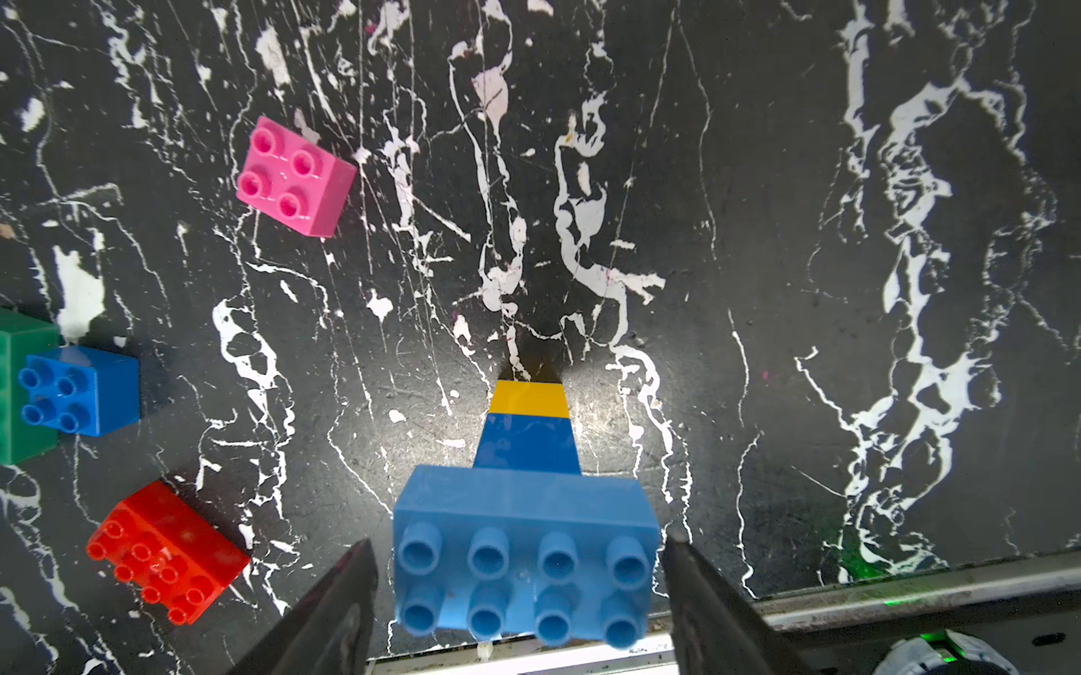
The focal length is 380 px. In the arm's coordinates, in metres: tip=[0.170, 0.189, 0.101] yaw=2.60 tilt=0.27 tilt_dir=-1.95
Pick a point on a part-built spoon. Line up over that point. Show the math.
Part-built spoon: at (527, 526)
Spot straight below the gripper: (527, 557)
Error right in the picture ≈ 0.001 m
Error up in the picture ≈ 0.018 m
Picture right, in the arm's axes = (cos(yaw), sin(yaw)) = (cos(2.60), sin(2.60)) = (-0.857, 0.516)
Picture up, in the arm's axes = (-sin(yaw), cos(yaw)) = (-0.516, -0.857)
Move = error right · picture right + error up · picture up = 0.001 · (-0.857, 0.516) + 0.018 · (-0.516, -0.857) = (-0.010, -0.015) m
Target = tip + move = (0.170, 0.189) + (-0.010, -0.015) = (0.160, 0.174) m
Distance to move = √((-0.010)² + (-0.015)²) = 0.018 m
Already lined up (within 0.02 m)? 0.018 < 0.02, so yes
